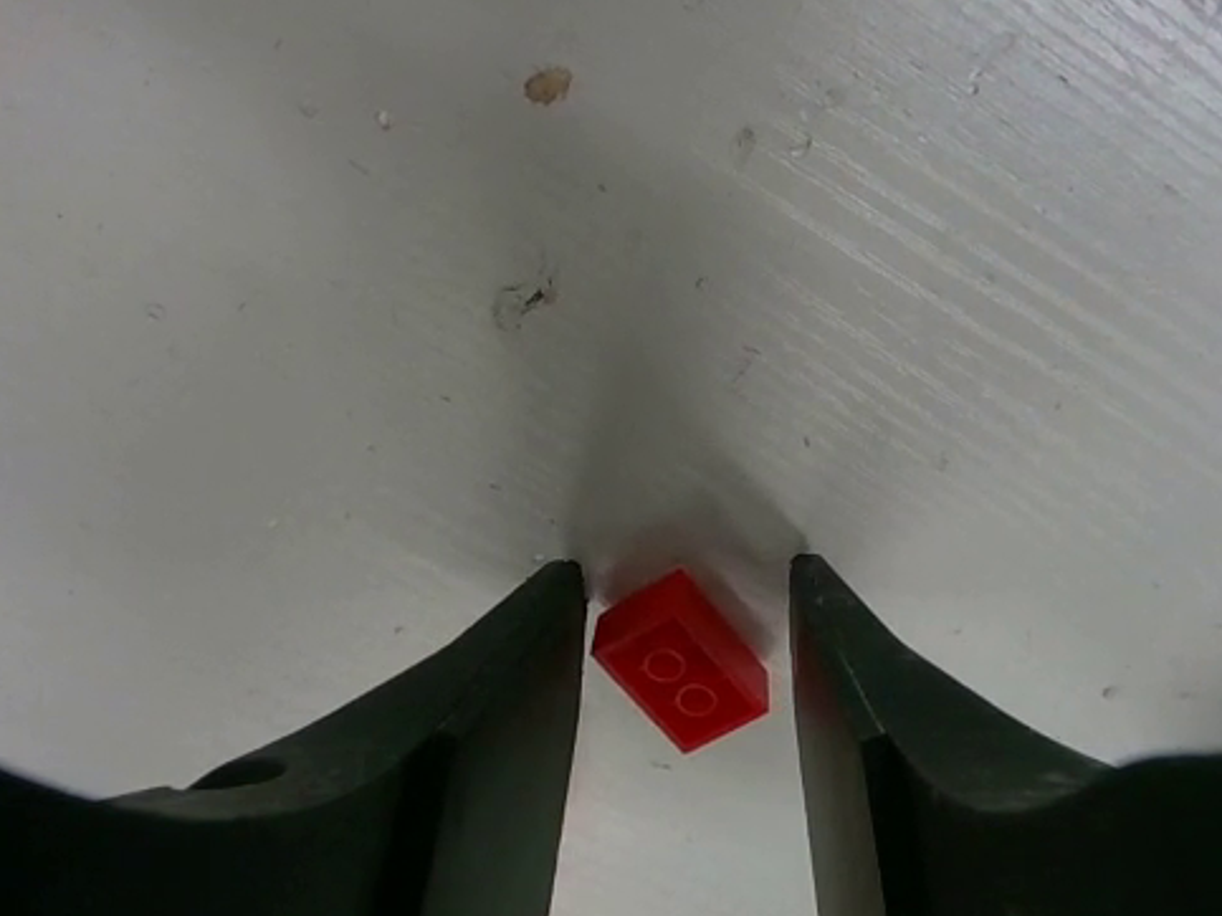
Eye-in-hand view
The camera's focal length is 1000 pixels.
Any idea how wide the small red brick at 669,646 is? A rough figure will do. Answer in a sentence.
For the small red brick at 669,646, the width is 2 cm.
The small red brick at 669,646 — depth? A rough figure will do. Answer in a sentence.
The depth of the small red brick at 669,646 is 14 cm.
